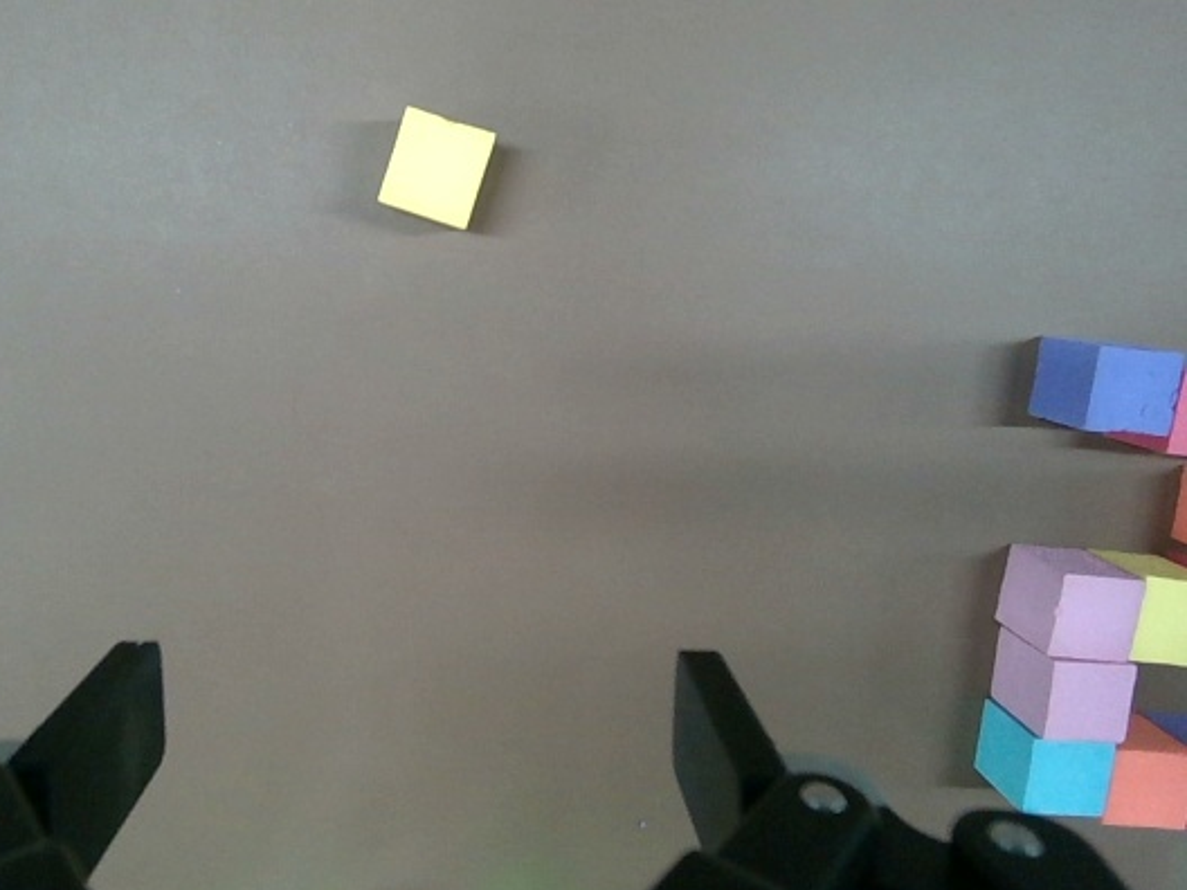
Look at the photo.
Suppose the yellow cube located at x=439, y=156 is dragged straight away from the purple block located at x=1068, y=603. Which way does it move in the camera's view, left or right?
left
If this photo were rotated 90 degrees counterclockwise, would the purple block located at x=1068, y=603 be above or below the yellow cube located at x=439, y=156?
above
